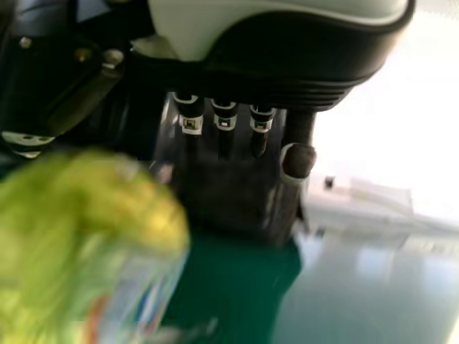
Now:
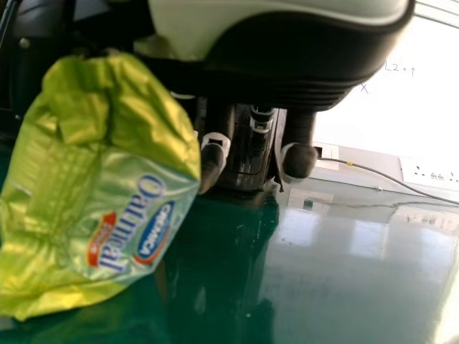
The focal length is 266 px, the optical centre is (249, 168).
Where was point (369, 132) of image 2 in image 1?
[380, 165]
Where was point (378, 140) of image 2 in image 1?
[388, 172]
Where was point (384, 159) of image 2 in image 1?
[394, 191]
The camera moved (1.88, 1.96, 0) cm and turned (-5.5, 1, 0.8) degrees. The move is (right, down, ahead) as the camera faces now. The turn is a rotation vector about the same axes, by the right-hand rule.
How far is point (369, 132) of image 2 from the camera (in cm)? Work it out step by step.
In image 1: (380, 165)
Lens distortion: too large to triangulate
Depth ≈ 75.5 cm
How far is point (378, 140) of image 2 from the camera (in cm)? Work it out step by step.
In image 1: (388, 172)
Lens distortion: too large to triangulate
Depth ≈ 75.5 cm
